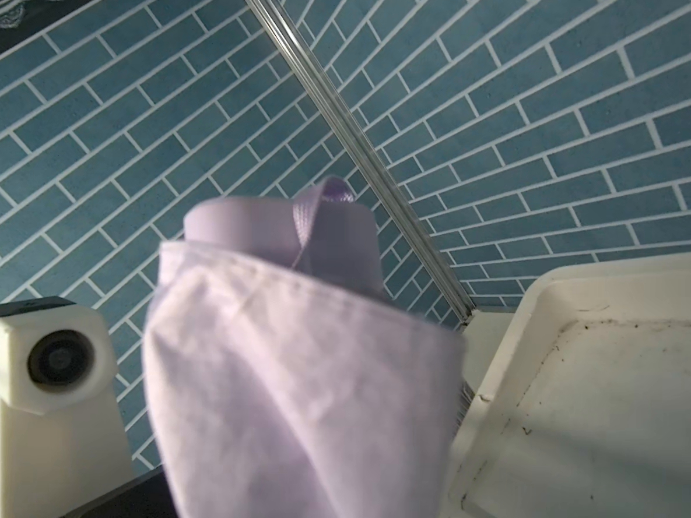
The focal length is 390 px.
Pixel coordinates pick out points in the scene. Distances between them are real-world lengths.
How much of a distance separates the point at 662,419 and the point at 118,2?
836 mm

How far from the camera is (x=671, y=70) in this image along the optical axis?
1.509 ft

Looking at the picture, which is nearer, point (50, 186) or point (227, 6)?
point (50, 186)

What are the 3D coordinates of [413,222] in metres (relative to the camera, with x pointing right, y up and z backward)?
(0.142, 0.066, -0.871)

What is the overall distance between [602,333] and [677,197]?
34.7 centimetres

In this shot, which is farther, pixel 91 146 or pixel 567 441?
pixel 91 146

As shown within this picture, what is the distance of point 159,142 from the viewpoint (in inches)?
25.91

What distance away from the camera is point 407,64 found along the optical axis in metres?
0.650

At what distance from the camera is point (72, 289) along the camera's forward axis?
1.901 ft

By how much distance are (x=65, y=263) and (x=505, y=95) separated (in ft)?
2.247

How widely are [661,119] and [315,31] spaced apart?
20.74 inches

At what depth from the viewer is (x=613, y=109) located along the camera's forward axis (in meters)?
0.520

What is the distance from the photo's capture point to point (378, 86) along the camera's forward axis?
0.714 metres

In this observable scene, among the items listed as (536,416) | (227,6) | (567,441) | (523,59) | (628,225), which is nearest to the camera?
(567,441)

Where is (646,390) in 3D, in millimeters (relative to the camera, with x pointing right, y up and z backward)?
(177, -74, -241)

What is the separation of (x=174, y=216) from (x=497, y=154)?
1.741ft

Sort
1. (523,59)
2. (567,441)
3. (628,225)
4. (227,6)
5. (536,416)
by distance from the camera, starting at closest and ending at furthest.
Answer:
(567,441)
(536,416)
(523,59)
(628,225)
(227,6)

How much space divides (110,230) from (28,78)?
0.233 metres

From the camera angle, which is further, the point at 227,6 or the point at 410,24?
the point at 227,6

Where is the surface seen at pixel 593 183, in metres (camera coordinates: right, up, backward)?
(0.339, 0.092, -0.591)

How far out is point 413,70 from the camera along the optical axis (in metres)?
0.647

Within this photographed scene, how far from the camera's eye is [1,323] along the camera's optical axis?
129 millimetres

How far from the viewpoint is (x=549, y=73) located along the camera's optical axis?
1.756 feet
